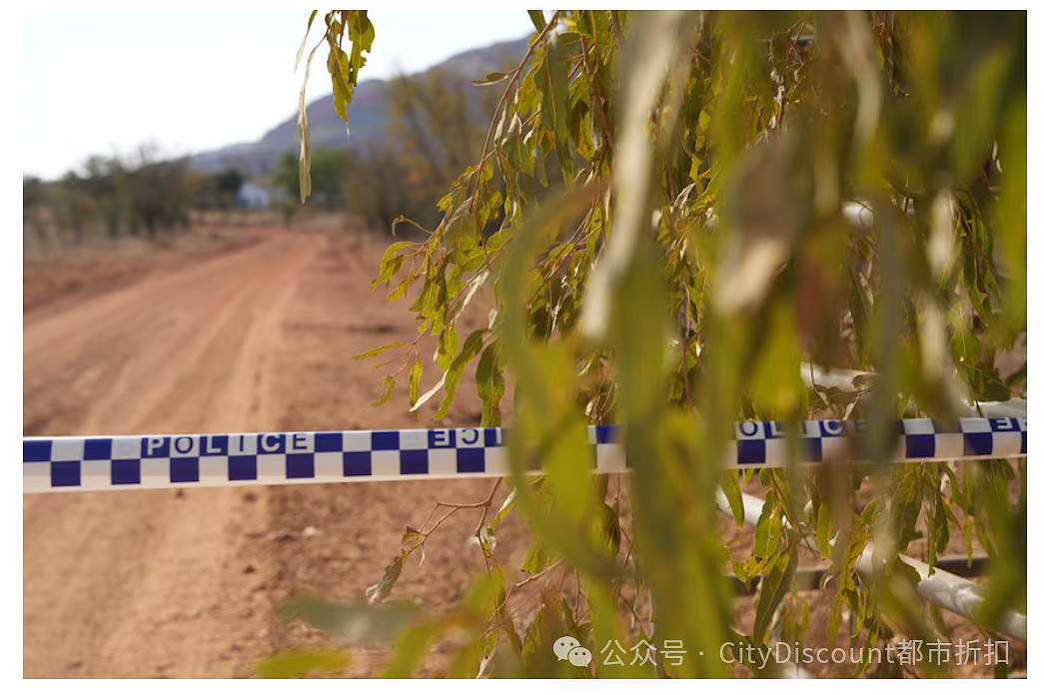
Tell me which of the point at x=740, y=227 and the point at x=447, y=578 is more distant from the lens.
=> The point at x=447, y=578
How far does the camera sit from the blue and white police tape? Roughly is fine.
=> Around 1.9 m
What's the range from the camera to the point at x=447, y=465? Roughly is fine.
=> Around 1.9 m
